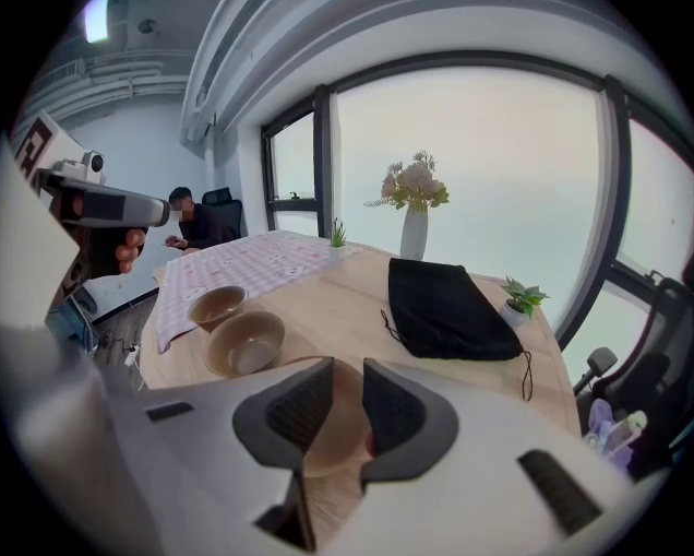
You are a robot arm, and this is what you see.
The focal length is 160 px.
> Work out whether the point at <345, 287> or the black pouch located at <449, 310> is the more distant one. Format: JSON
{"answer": "point at <345, 287>"}
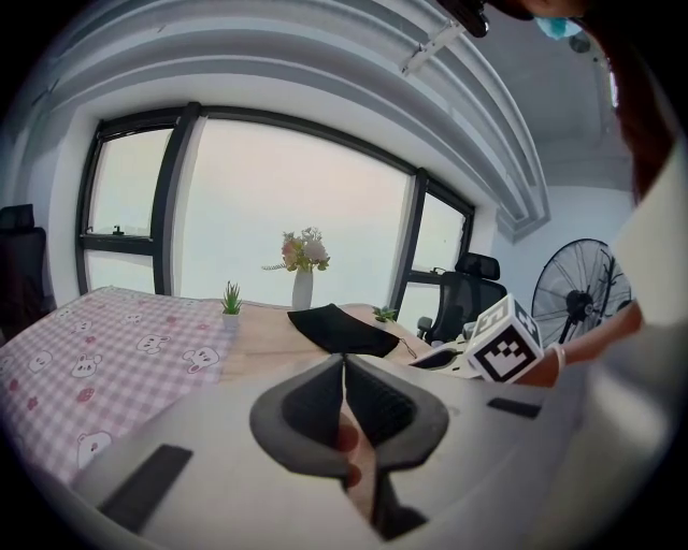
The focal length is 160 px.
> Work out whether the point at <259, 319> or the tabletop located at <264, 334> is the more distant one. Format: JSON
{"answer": "point at <259, 319>"}
